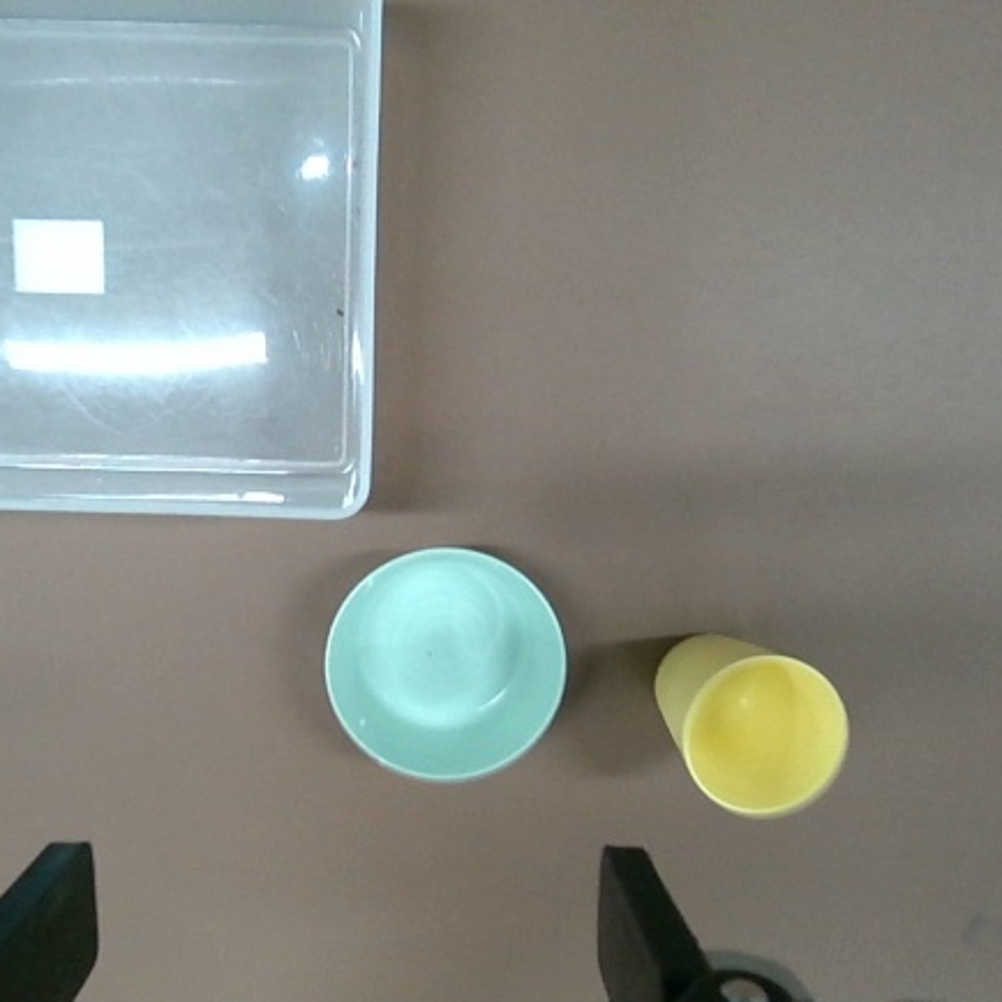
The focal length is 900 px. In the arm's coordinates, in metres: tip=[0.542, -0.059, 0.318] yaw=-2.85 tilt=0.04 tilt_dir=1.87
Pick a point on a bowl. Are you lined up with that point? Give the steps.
Bowl: at (446, 663)
Spot straight below the gripper: (383, 602)
Offset right in the picture ≈ 0.033 m
Offset up in the picture ≈ -0.035 m
Picture right, in the arm's axes = (cos(yaw), sin(yaw)) = (cos(-2.85), sin(-2.85)) = (-0.958, -0.287)
Picture up, in the arm's axes = (-sin(yaw), cos(yaw)) = (0.287, -0.958)
Move = offset right × picture right + offset up × picture up = 0.033 × (-0.958, -0.287) + (-0.035) × (0.287, -0.958) = (-0.042, 0.024) m
Goal = tip + move = (0.542, -0.059) + (-0.042, 0.024) = (0.500, -0.035) m
Distance to move = √((-0.042)² + 0.024²) = 0.048 m
Lined up (within 0.02 m)? 0.048 ≥ 0.02, so no
